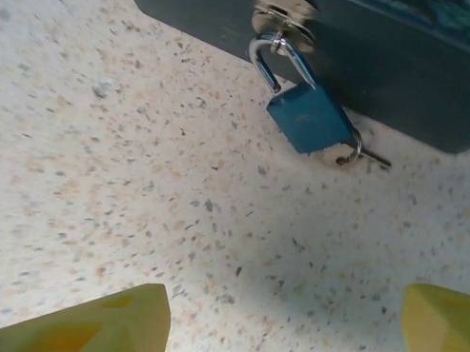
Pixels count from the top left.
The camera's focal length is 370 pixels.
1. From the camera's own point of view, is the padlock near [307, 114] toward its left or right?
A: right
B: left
A
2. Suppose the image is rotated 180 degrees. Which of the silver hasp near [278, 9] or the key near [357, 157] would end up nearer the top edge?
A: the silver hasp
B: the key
B
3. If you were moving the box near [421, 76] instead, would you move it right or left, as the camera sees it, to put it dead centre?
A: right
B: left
B
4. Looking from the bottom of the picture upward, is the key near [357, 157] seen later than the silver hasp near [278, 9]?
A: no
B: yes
A
